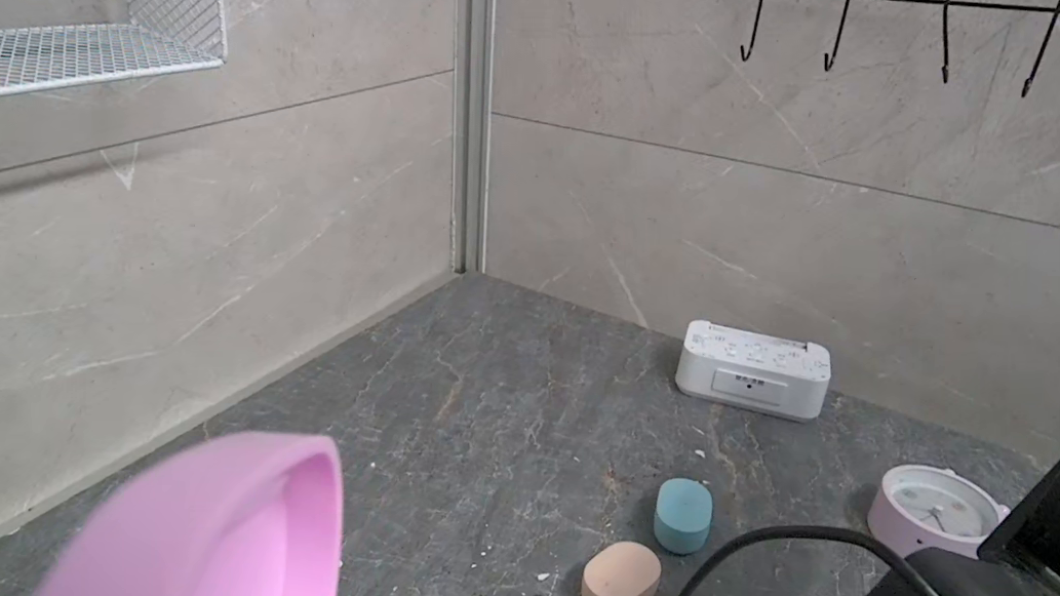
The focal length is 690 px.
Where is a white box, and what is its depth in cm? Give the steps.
Pixel: (748, 369)
Opposite edges: (682, 354), (827, 386)
Size in pixels = sqrt((827 - 682)**2 + (386 - 354)**2) = 148 px
Physical size ~ 13.5 cm
Depth = focal length * physical size / size in pixels = 690 * 13.5 / 148 = 62.9 cm
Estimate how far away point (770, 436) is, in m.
0.643
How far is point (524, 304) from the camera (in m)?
0.842
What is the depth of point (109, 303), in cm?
55.3
